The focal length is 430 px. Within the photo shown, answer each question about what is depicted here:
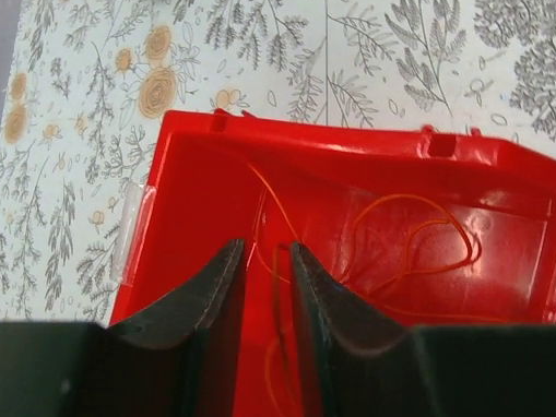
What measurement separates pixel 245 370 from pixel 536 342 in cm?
18.4

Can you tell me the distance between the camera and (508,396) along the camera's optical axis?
3.1 centimetres

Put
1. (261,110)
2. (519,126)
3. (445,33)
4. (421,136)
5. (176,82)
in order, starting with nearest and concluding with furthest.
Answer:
(421,136) → (519,126) → (445,33) → (261,110) → (176,82)

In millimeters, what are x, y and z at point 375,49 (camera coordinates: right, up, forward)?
(52, 85, 229)

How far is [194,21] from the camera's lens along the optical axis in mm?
304

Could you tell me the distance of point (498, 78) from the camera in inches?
7.68

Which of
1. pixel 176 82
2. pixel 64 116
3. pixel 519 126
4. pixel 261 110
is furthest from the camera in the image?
pixel 64 116

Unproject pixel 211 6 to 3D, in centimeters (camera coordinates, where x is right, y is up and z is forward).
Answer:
(-4.7, 14.3, 29.8)

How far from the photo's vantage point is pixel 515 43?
0.634 ft

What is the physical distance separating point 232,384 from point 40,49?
431 mm

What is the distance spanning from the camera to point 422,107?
0.694 feet

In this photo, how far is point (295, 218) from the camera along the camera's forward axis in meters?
0.238

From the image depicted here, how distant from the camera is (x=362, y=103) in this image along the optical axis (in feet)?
0.750

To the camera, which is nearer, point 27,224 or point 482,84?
point 482,84

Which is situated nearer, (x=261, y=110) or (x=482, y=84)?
(x=482, y=84)

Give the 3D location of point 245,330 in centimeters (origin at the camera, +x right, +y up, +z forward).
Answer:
(-1.9, -6.9, 24.4)

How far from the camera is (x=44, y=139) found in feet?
1.273

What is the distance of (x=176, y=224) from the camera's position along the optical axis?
0.198 meters

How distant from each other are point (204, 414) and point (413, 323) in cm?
15.6

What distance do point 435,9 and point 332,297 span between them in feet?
0.600

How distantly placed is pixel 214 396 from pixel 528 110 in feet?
0.597

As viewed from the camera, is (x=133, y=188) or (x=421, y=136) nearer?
(x=421, y=136)

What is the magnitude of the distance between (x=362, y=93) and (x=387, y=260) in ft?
0.294
